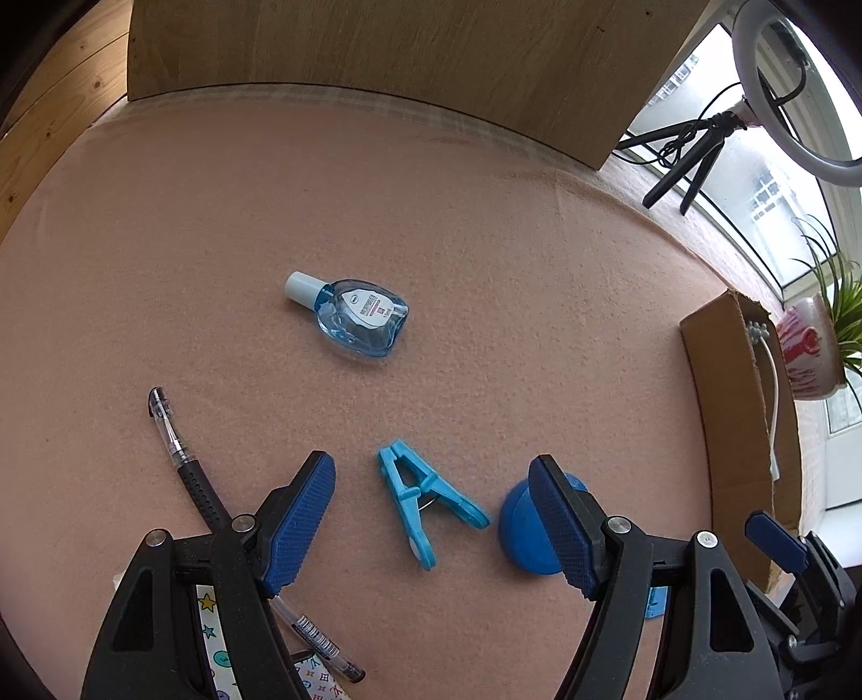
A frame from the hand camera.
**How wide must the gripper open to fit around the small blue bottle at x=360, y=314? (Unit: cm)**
That'd be about 2.7 centimetres.

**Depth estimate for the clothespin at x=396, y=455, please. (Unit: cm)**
The camera is 12.3 centimetres from the clothespin at x=396, y=455.

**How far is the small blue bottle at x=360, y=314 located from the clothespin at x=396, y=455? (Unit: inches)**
Roughly 2.3 inches.

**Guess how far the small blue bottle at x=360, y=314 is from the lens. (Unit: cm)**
Depth: 13.0 centimetres.

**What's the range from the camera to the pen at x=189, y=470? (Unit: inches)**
I'd say 3.8 inches.

